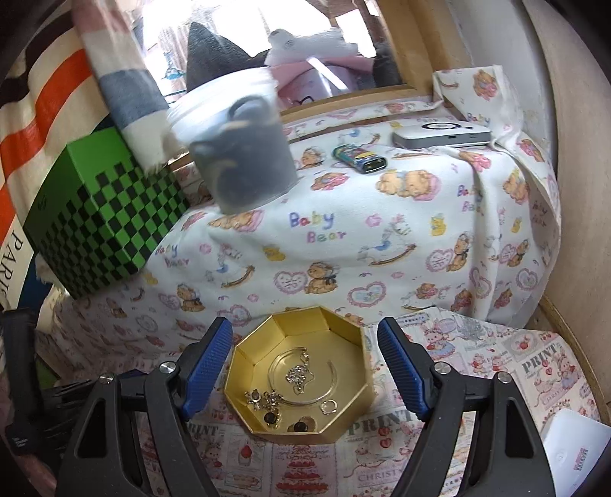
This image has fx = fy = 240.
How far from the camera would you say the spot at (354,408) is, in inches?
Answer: I'd estimate 5.4 inches.
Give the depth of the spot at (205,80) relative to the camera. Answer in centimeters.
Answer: I'd say 35.4 centimeters.
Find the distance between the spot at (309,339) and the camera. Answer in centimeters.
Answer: The camera is 23.3 centimeters from the spot at (309,339).
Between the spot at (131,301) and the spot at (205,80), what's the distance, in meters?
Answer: ~0.443 meters
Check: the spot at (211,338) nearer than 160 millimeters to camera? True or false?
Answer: True.
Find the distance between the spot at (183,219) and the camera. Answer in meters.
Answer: Maybe 0.224 meters.
